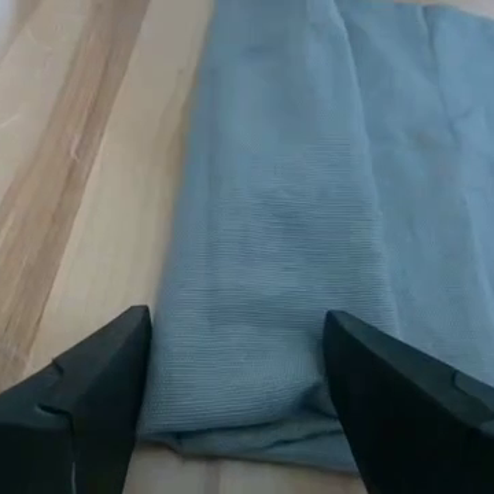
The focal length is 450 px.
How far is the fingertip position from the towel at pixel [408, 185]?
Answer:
8.2 centimeters
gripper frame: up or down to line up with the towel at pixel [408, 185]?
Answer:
up
